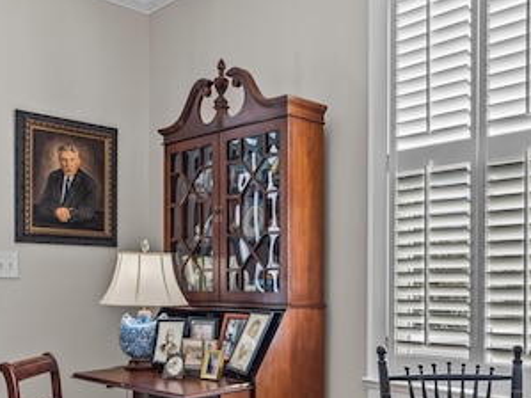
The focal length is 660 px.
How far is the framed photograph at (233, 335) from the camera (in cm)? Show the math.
Endpoints: (244, 312), (224, 359)
Actual size: about 21.8 cm
Apparent size = sqrt((244 - 224)^2 + (359 - 312)^2) = 51 px
Distance from the camera = focal length * actual size / apparent size = 660 * 21.8 / 51 = 282.1 cm
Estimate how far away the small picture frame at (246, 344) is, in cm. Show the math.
Endpoints: (262, 313), (234, 374)
Actual size: about 27.3 cm
Apparent size = sqrt((262 - 234)^2 + (374 - 313)^2) = 67 px
Distance from the camera = focal length * actual size / apparent size = 660 * 27.3 / 67 = 268.9 cm
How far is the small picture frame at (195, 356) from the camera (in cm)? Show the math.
Endpoints: (194, 337), (191, 375)
Actual size: about 16.1 cm
Apparent size = sqrt((194 - 191)^2 + (375 - 337)^2) = 38 px
Distance from the camera = focal length * actual size / apparent size = 660 * 16.1 / 38 = 279.6 cm
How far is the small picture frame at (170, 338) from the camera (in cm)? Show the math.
Endpoints: (168, 318), (162, 365)
Actual size: about 21.8 cm
Apparent size = sqrt((168 - 162)^2 + (365 - 318)^2) = 47 px
Distance from the camera = focal length * actual size / apparent size = 660 * 21.8 / 47 = 306.1 cm
